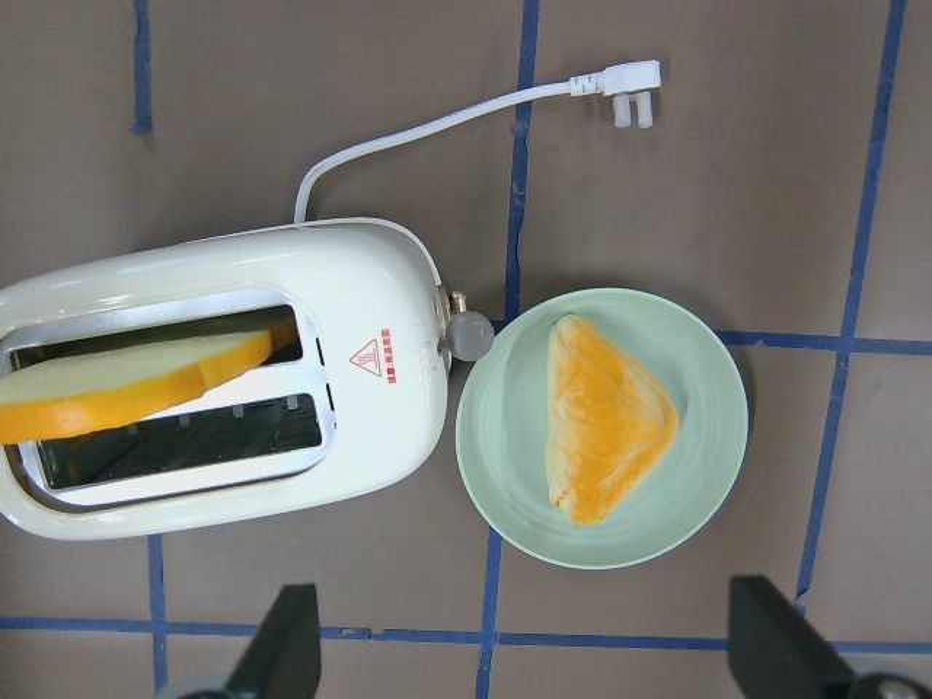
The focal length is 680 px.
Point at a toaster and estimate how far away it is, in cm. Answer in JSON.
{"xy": [328, 423], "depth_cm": 31.5}
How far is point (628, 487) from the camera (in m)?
0.460
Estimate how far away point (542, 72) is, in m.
0.432
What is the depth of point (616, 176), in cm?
44.7
